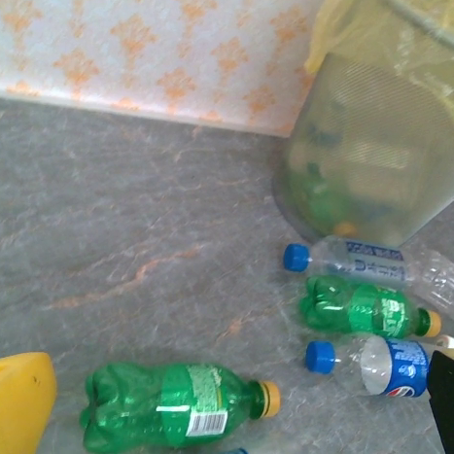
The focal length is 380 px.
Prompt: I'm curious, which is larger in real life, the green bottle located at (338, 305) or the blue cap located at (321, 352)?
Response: the green bottle

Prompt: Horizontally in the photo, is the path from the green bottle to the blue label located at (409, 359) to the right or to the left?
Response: right

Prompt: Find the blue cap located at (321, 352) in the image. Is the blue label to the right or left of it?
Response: right

